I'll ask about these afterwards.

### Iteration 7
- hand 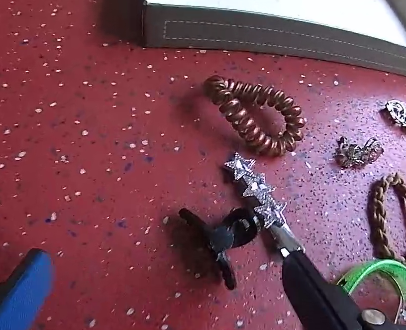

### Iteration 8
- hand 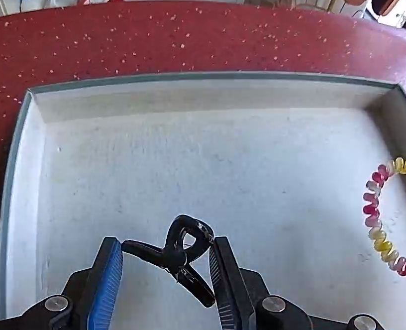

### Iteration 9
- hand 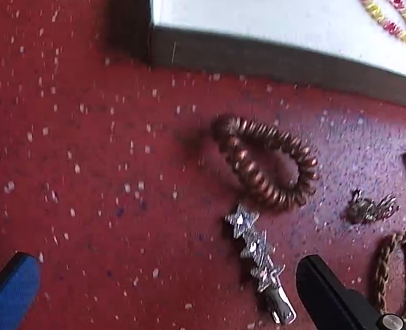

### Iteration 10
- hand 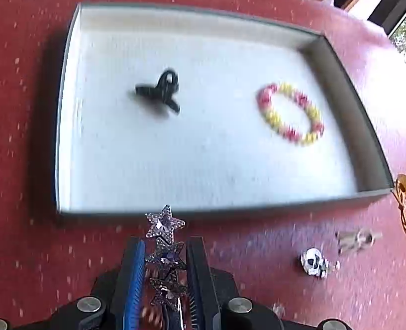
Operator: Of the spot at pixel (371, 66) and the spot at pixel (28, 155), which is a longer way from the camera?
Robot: spot at pixel (371, 66)
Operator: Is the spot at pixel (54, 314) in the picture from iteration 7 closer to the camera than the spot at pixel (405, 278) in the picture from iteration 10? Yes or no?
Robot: Yes.
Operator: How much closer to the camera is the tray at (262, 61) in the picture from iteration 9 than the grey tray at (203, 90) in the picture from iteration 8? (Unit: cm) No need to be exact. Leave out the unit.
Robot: 4
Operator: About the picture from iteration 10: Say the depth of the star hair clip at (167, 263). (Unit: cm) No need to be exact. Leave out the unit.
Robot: 12
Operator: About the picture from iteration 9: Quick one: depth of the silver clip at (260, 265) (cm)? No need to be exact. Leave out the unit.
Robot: 13
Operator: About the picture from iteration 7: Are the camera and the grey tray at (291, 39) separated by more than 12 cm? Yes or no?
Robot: Yes.
